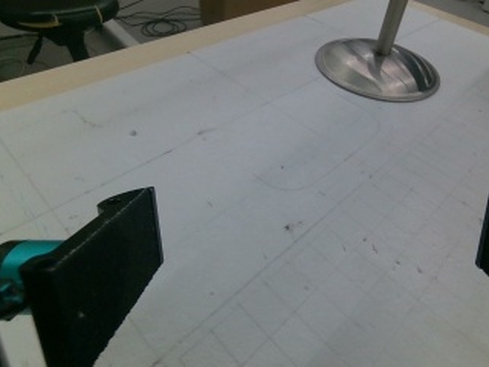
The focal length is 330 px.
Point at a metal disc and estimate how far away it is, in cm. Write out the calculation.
Pixel: (396, 77)
Edges: (316, 57), (438, 83)
Apparent size = √((438 - 316)² + (83 - 57)²) = 125 px
True size ≈ 14.5 cm
Depth = focal length · true size / apparent size = 330 · 14.5 / 125 = 38.3 cm
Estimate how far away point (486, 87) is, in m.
0.393
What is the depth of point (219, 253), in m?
0.205
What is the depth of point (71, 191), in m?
0.225
